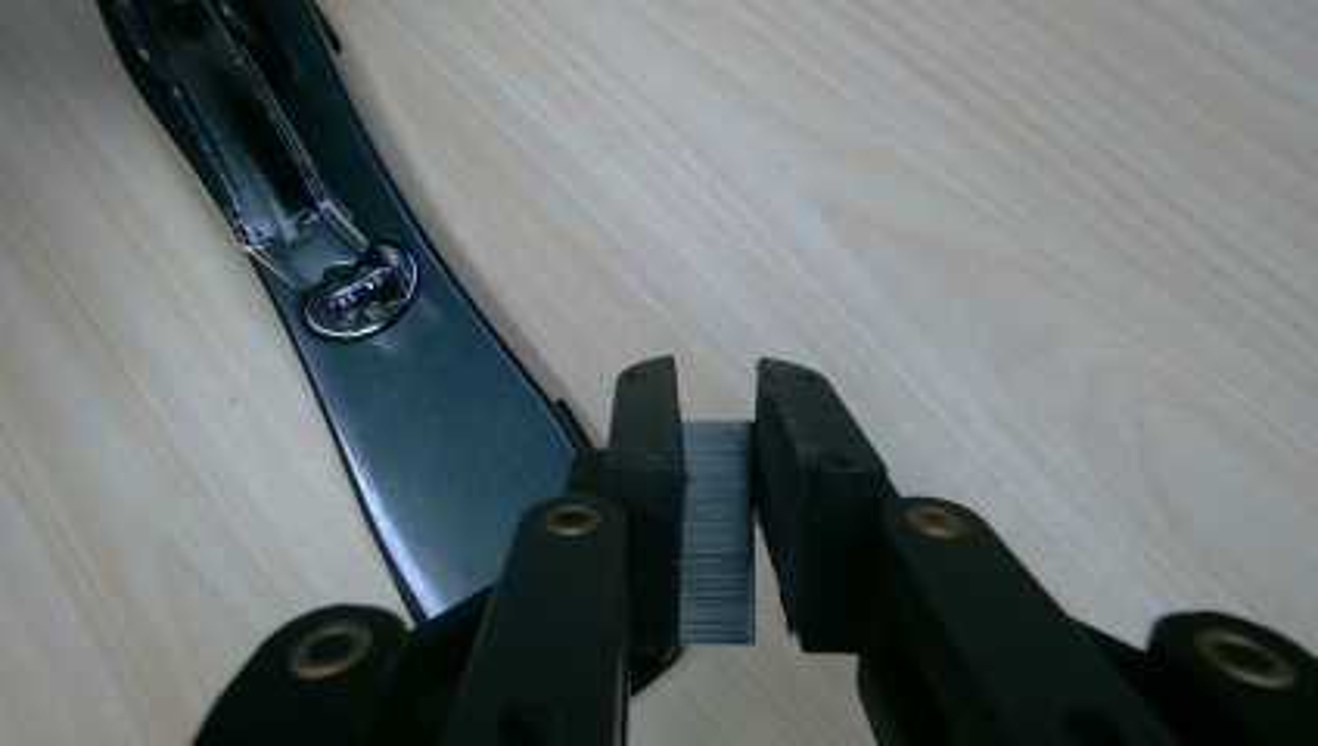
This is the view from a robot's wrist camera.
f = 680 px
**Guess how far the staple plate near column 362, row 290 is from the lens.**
It's 156 millimetres away.

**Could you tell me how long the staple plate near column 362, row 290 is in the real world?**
Maybe 29 millimetres.

